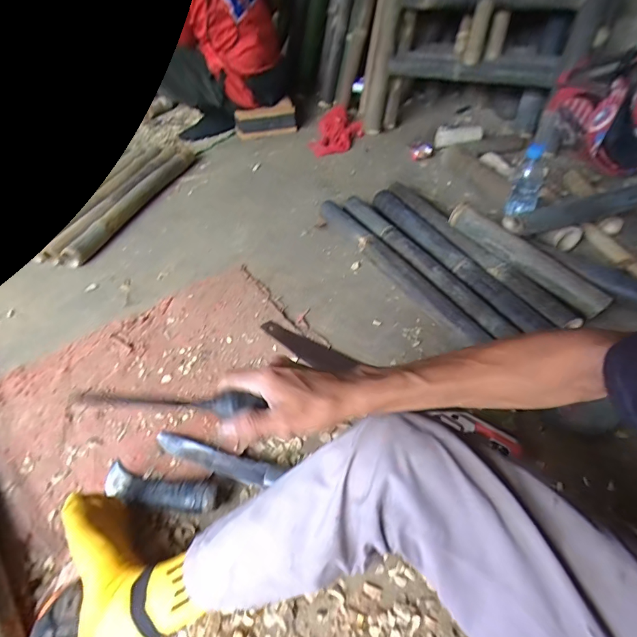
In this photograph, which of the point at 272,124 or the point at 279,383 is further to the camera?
the point at 272,124

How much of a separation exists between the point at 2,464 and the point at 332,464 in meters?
0.594

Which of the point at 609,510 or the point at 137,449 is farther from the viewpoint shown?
the point at 137,449

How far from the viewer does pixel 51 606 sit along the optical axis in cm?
49.5

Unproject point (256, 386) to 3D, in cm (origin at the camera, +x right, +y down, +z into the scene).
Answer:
(-5.3, 5.8, 34.1)

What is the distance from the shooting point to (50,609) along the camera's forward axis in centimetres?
49.1

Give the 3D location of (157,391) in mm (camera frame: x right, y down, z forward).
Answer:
(-302, 138, 750)

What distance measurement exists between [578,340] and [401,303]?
54.3 centimetres

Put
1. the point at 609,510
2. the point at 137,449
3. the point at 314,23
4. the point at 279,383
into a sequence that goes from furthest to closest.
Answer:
1. the point at 314,23
2. the point at 137,449
3. the point at 609,510
4. the point at 279,383

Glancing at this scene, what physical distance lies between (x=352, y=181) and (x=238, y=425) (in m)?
1.146

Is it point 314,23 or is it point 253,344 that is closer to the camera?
point 253,344

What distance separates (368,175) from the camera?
4.405 feet

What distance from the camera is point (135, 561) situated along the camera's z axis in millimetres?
506

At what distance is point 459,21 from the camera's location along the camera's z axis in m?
1.690

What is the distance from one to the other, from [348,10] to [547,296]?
1.620 meters

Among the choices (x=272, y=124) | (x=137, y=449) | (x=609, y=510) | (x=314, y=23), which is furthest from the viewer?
(x=314, y=23)

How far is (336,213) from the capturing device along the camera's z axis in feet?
3.522

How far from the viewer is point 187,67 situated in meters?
1.418

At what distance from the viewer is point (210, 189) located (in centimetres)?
130.5

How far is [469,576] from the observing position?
348 mm

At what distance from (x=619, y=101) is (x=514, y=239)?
335 mm

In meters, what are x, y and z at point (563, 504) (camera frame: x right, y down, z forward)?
(0.210, 0.160, 0.342)

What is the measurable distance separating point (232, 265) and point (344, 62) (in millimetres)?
1296
